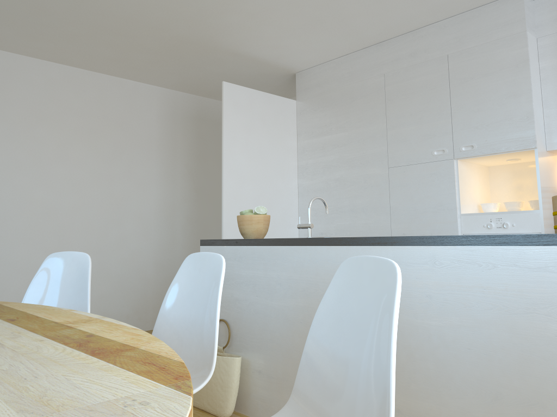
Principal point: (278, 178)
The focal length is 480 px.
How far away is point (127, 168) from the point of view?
515 cm

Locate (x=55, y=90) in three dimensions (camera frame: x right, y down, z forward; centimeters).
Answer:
(-219, -86, 471)

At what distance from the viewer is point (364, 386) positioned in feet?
3.50

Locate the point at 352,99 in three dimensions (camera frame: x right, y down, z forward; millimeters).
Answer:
(695, -748, 4543)

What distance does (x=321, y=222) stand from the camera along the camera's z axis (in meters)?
4.71

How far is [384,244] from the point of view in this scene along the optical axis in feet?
6.74

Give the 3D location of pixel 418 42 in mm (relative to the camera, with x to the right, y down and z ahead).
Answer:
(1184, -1152, 4068)

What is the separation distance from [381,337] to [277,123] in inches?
154

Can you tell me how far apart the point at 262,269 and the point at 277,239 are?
20 cm

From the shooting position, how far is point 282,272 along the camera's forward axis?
2.49 meters

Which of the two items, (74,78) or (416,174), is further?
(74,78)

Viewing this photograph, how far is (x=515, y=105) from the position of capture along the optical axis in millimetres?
3454

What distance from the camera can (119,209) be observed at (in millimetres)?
5043

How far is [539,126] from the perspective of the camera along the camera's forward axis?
134 inches

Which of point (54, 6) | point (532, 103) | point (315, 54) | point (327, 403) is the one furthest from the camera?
point (315, 54)

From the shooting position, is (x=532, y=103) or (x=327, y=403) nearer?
(x=327, y=403)

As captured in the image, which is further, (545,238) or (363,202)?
(363,202)

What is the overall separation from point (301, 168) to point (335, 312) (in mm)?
3741

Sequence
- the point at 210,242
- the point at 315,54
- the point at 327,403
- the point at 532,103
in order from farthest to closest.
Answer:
the point at 315,54, the point at 532,103, the point at 210,242, the point at 327,403

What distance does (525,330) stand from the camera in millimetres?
1623

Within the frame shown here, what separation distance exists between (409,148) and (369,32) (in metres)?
1.06

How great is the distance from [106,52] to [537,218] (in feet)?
12.7

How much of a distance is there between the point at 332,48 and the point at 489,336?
3.30 meters
